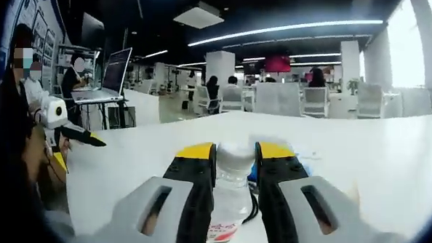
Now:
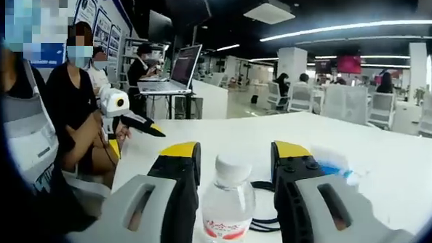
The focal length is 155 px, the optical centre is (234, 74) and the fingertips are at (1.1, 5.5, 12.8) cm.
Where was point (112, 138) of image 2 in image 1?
[56, 151]
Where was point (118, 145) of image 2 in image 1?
[63, 159]
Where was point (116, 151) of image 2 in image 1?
[62, 165]
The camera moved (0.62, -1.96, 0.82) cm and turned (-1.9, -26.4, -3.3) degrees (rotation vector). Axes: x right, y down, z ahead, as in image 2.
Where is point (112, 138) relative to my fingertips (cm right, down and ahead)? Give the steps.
Match in image 1: (56, 151)
Lens distortion: too large to triangulate
Estimated depth ≈ 20.9 cm
Right of the camera ≈ -23.7 cm
Down from the camera ≈ 12.5 cm
From the fingertips = (right, down, depth) − fingertips = (-23.7, 12.5, 20.9) − (1.1, 5.5, 12.8) = (-24.8, 7.0, 8.1) cm
If I closed now, would that point be between the fingertips? no
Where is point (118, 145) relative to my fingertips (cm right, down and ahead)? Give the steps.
Match in image 1: (63, 159)
Lens distortion: too large to triangulate
Estimated depth ≈ 20.3 cm
Right of the camera ≈ -21.7 cm
Down from the camera ≈ 13.3 cm
From the fingertips = (right, down, depth) − fingertips = (-21.7, 13.3, 20.3) − (1.1, 5.5, 12.8) = (-22.8, 7.8, 7.5) cm
If I closed now, would that point be between the fingertips? no
